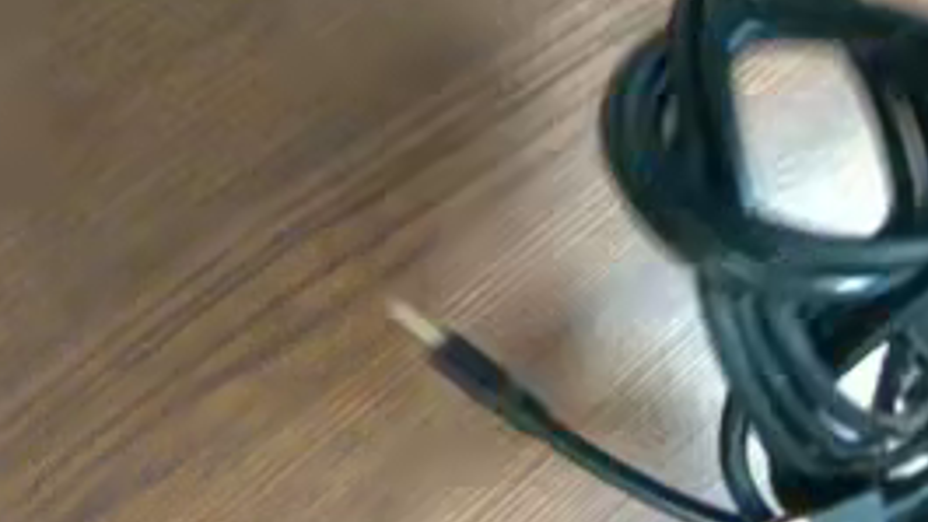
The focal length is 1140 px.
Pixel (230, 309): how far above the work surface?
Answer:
0.0 cm
